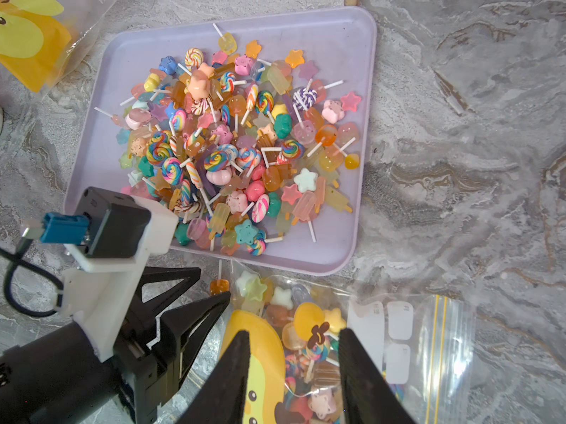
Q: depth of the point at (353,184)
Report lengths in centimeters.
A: 23.3 cm
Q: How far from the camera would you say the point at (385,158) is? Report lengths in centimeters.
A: 23.3 cm
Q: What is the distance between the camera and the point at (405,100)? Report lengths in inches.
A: 9.3 in
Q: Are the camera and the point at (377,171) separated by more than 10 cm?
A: Yes
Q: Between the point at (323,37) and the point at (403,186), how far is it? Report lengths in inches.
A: 7.2 in
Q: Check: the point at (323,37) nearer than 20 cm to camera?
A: No
